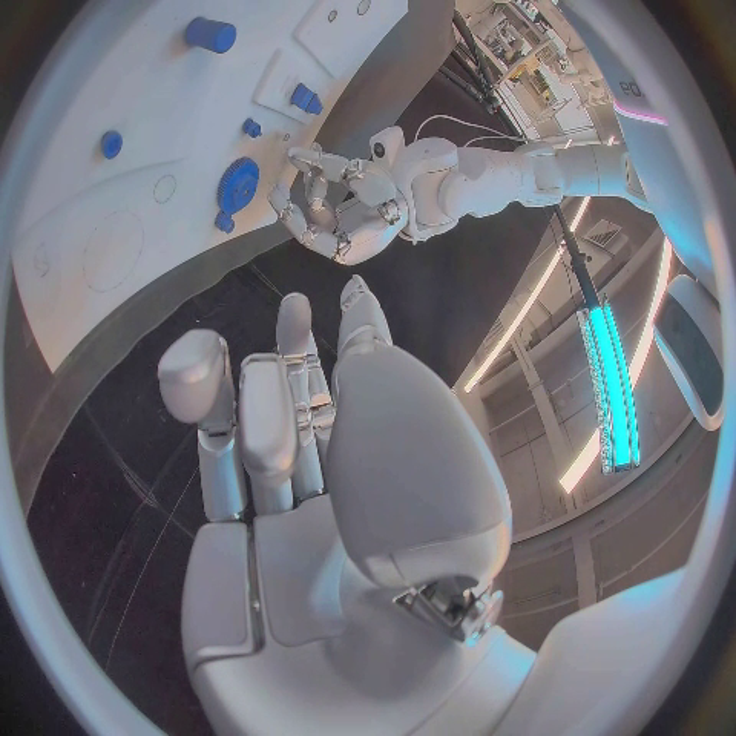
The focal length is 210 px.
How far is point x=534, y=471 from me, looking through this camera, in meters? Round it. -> ~1.64 m
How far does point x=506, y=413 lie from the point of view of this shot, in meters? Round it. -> ~2.31 m
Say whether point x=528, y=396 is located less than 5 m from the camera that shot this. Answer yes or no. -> Yes
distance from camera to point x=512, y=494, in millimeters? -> ~1698 mm
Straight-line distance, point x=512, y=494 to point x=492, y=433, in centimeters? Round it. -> ~78 cm
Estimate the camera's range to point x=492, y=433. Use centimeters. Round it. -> ~236 cm
